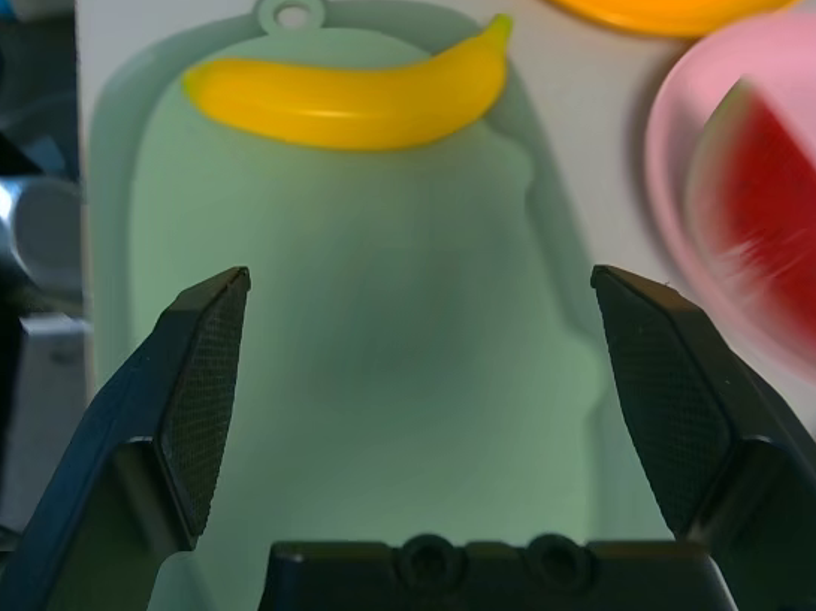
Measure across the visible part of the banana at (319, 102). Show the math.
Real span ≈ 14.8 cm
Edges: (211, 119), (506, 73)
Span in pixels = √((506 - 211)² + (119 - 73)²) = 299 px
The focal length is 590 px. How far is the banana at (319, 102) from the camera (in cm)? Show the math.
Distance = focal length · real span / span in pixels = 590 · 14.8 / 299 = 29.2 cm
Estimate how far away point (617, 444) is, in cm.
24.0
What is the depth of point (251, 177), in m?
0.29
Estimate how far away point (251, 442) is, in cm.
24.2
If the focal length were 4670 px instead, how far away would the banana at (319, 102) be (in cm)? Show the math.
Distance = focal length · real span / span in pixels = 4670 · 14.8 / 299 = 231.2 cm
